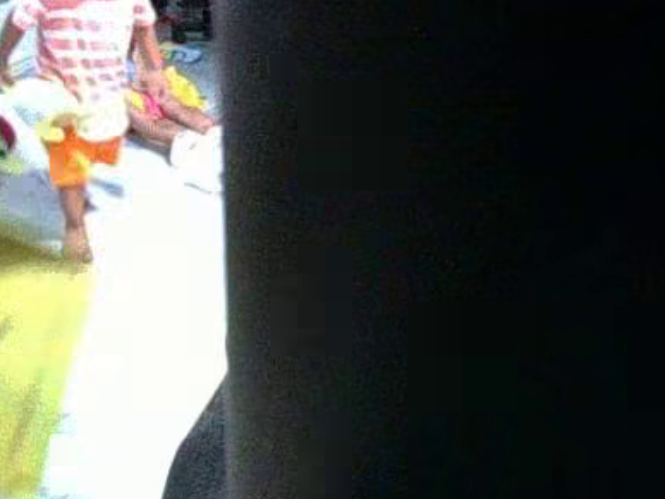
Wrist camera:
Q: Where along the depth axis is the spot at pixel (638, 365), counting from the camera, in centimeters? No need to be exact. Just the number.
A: 6
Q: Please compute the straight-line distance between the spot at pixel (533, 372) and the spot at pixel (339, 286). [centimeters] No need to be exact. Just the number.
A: 2
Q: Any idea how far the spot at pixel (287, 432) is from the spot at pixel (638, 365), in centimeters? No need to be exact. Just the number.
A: 3
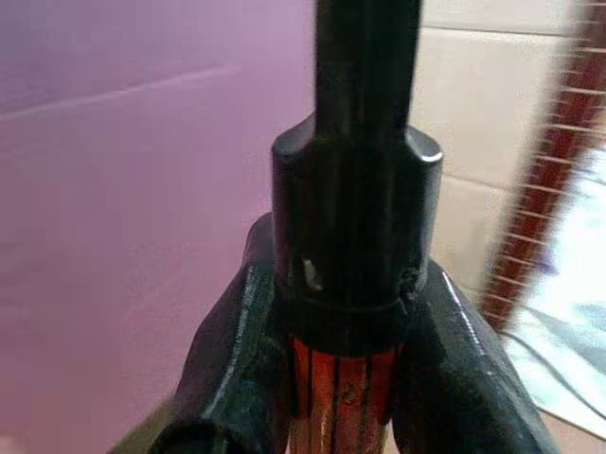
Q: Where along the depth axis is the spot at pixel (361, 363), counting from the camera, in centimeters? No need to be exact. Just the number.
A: 6
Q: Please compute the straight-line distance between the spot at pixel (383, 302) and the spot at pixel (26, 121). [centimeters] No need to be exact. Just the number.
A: 28
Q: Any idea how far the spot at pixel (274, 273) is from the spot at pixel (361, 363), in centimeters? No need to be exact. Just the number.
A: 2
